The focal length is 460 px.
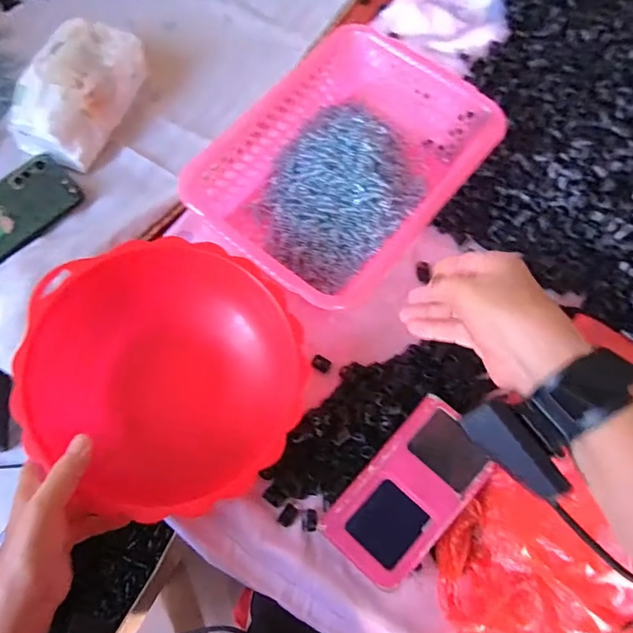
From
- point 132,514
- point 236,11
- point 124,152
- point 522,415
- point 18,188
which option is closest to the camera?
point 522,415

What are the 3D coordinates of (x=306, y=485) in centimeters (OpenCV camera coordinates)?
(-1.0, 15.9, 41.9)

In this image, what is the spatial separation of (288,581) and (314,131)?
0.474m

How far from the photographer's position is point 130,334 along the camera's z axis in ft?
1.452

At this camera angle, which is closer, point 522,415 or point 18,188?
point 522,415

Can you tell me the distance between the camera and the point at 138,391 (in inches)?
17.30

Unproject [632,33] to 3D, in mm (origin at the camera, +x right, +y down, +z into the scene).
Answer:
(341, -305, 596)

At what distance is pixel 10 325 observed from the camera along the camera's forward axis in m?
0.446

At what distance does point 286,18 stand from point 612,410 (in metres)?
0.636

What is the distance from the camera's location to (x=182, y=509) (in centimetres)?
35.3

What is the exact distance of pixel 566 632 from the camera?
36.9cm

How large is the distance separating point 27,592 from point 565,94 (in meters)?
0.708

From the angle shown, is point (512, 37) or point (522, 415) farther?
point (512, 37)

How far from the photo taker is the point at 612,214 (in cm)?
54.1

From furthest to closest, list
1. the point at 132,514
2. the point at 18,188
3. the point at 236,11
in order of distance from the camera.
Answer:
1. the point at 236,11
2. the point at 18,188
3. the point at 132,514

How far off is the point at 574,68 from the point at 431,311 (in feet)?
1.272

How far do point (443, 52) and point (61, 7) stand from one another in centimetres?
50.7

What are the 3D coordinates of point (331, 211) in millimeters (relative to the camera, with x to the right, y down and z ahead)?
(12, -109, 516)

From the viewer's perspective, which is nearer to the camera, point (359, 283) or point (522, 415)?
point (522, 415)

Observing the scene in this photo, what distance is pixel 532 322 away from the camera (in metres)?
0.303

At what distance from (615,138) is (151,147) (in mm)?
503

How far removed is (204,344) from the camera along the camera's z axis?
45.7 centimetres

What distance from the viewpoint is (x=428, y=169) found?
591 millimetres
